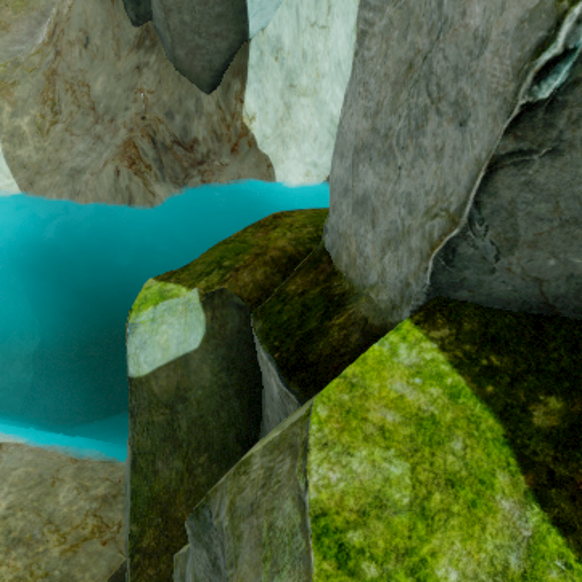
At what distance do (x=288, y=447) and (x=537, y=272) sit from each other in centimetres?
210

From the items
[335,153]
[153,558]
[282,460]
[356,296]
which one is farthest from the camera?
[153,558]

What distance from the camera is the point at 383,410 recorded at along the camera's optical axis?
134 inches

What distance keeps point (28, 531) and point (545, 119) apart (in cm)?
1095

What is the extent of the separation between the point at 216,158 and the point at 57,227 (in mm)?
7220

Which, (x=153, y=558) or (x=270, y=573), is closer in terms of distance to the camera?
(x=270, y=573)

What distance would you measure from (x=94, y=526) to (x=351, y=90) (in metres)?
9.09

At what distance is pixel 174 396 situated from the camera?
755 cm

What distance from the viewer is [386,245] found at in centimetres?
494

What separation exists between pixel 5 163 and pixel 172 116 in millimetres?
7485

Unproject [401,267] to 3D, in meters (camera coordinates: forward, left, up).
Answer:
(4.54, -0.93, 0.17)

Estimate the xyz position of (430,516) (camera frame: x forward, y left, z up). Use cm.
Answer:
(288, -80, -131)

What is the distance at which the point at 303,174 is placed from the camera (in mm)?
22203

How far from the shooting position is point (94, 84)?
73.6 feet

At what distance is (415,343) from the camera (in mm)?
3782

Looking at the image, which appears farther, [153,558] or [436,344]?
[153,558]

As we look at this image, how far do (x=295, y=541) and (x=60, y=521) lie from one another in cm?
892

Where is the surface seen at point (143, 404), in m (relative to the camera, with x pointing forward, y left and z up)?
(7.76, 2.31, -1.79)

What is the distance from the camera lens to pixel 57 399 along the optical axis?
62.9 ft

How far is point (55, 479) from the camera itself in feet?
34.5

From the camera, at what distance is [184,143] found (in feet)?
72.1

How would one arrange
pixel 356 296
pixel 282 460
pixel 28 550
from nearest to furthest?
pixel 282 460, pixel 356 296, pixel 28 550
